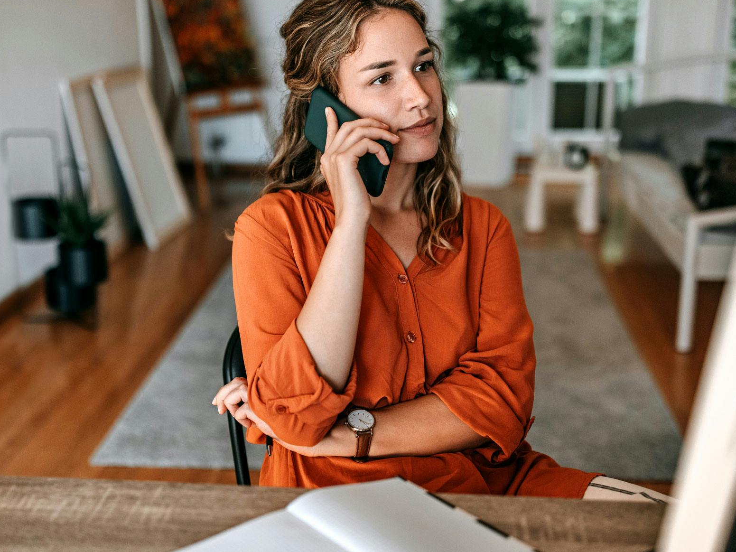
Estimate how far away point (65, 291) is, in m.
3.336
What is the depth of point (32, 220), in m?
3.217
